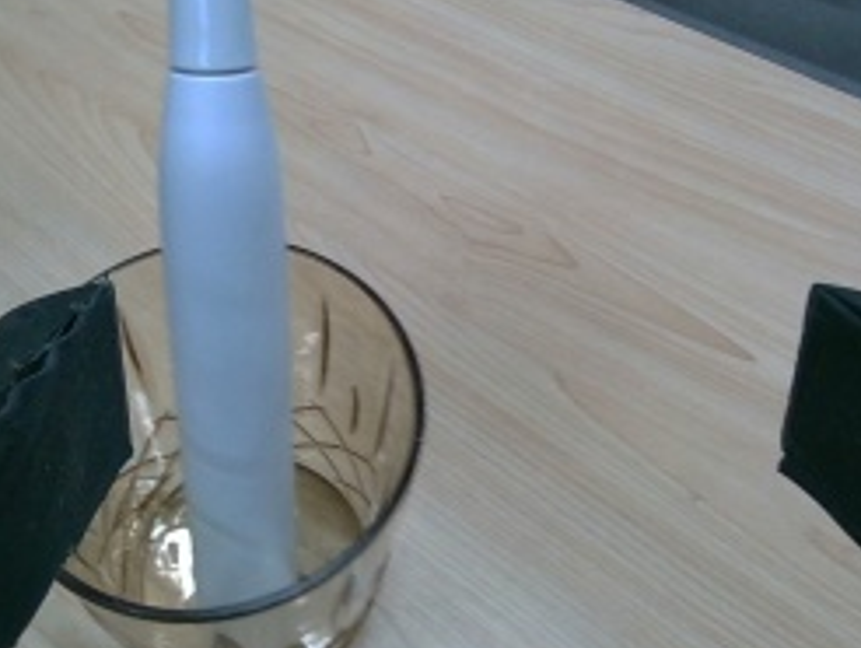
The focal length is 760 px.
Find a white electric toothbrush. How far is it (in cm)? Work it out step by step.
Pixel: (225, 253)
Edges: (161, 227), (280, 221)
Span in pixels = √((280 − 161)² + (227 − 221)²) = 119 px
Physical span ≈ 2.1 cm
Depth = focal length × physical span ÷ span in pixels = 760 × 2.1 ÷ 119 = 13.4 cm
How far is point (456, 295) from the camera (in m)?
0.283
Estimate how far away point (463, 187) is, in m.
0.318
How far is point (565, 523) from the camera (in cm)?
23.2
